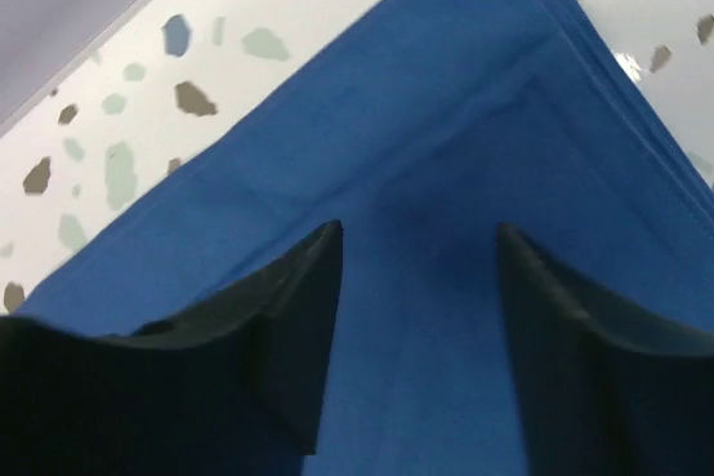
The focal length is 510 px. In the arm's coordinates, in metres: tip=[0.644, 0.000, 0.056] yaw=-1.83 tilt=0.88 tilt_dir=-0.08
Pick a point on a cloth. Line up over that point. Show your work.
Cloth: at (471, 107)
Going straight down, the gripper lands at: (438, 222)
Gap right in the picture ≈ 0.011 m
Gap up in the picture ≈ 0.040 m
Picture right, in the arm's axes = (cos(yaw), sin(yaw)) = (cos(-1.83), sin(-1.83)) = (-0.256, -0.967)
Picture up, in the arm's axes = (-sin(yaw), cos(yaw)) = (0.967, -0.256)
Move = gap right * picture right + gap up * picture up = 0.011 * (-0.256, -0.967) + 0.040 * (0.967, -0.256) = (0.036, -0.021) m
New position = tip + move = (0.644, 0.000) + (0.036, -0.021) = (0.680, -0.021) m
Distance to move = sqrt(0.036^2 + (-0.021)^2) = 0.042 m
Already lined up (within 0.02 m)? 0.042 >= 0.02, so no
